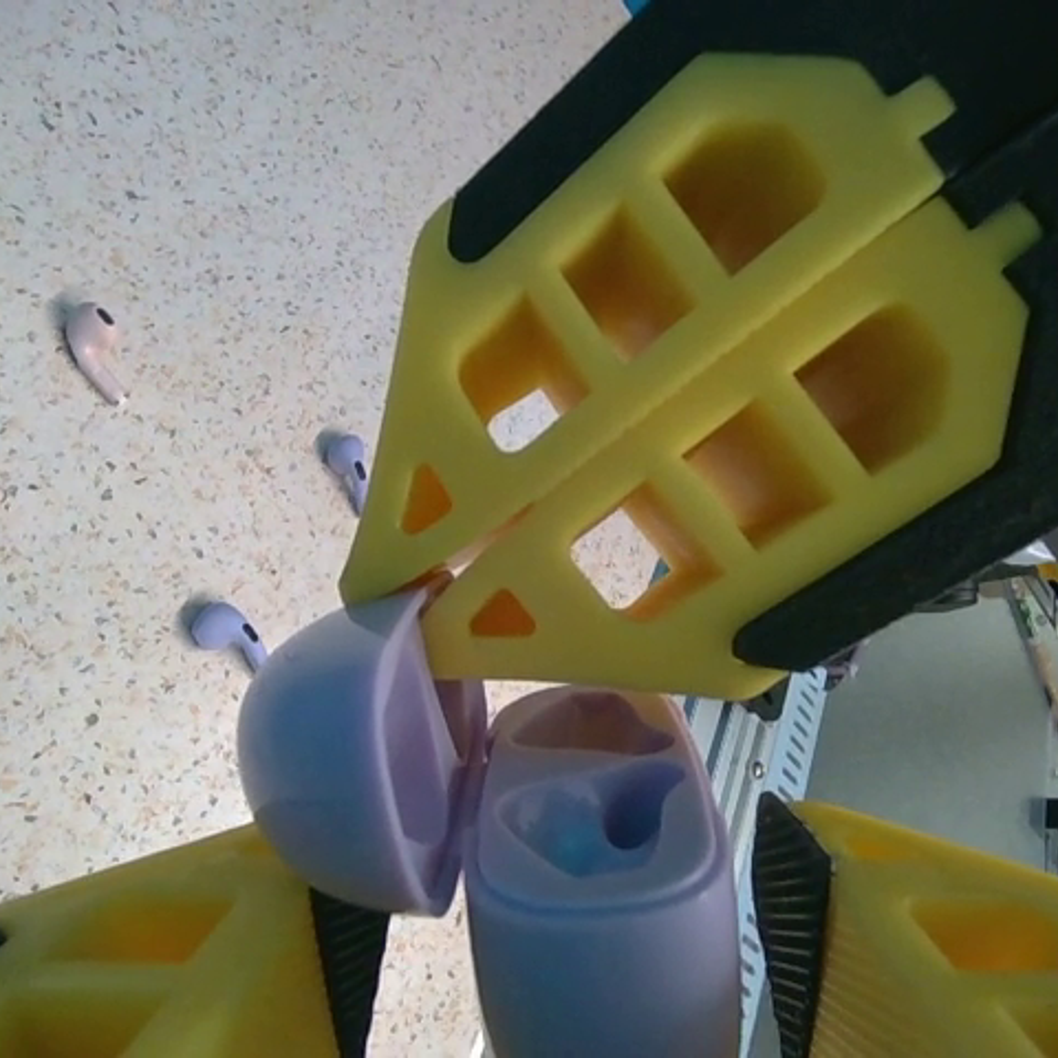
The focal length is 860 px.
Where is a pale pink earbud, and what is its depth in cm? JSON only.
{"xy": [89, 331], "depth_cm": 27.2}
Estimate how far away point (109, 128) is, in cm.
30.2
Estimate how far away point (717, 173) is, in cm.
7.0
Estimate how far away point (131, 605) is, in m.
0.274
